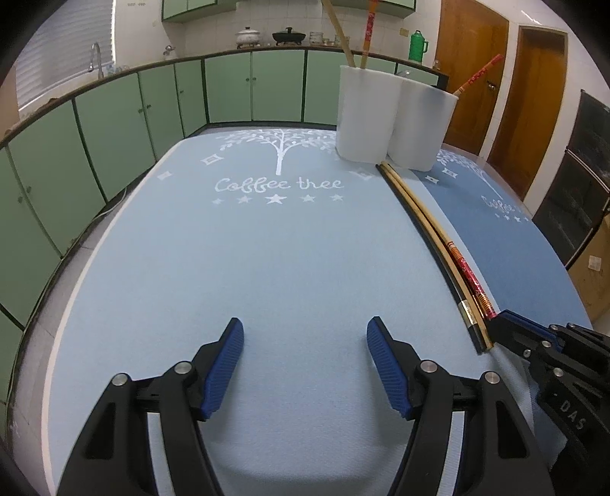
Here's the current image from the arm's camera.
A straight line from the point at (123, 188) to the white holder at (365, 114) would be 58 inches long.
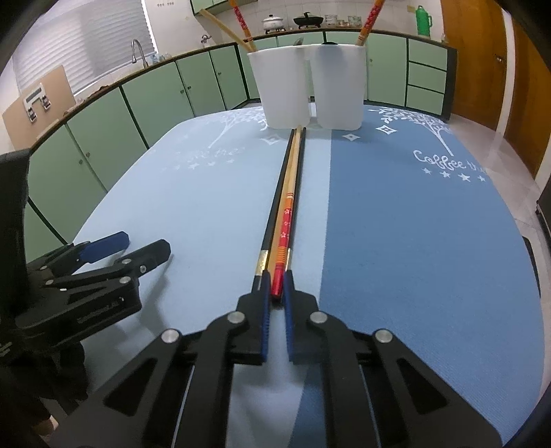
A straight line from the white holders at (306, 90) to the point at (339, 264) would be 9 inches long.
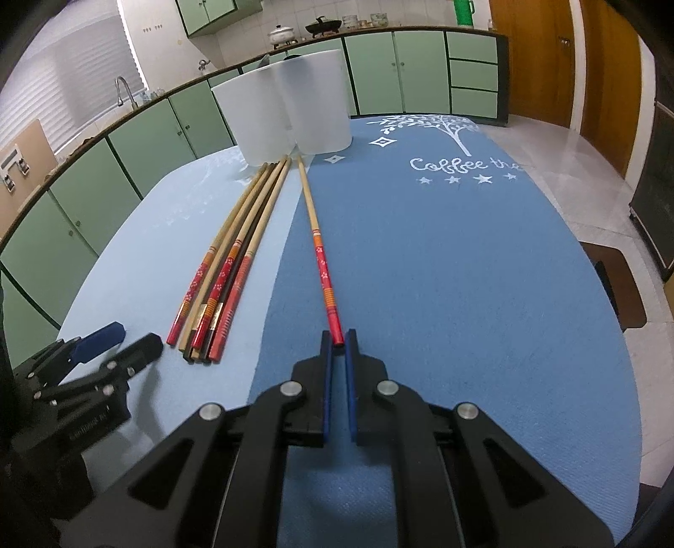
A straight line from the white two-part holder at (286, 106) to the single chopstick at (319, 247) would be 7 inches long.
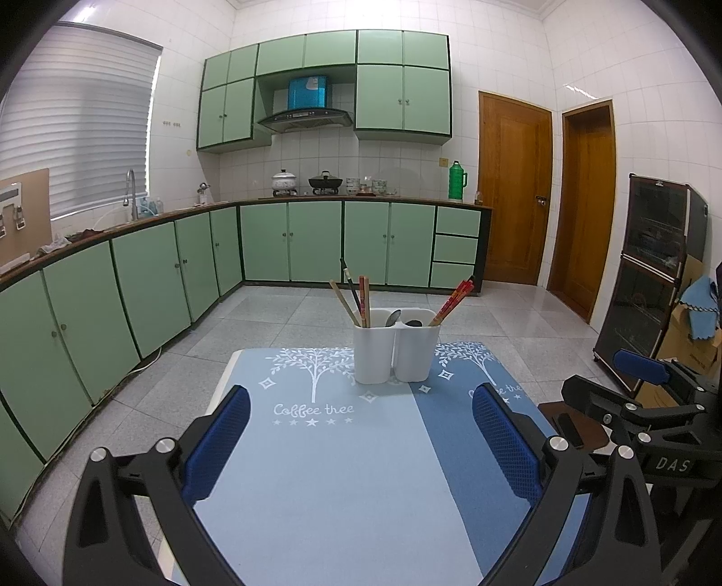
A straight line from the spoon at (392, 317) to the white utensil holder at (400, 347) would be 2 inches long.
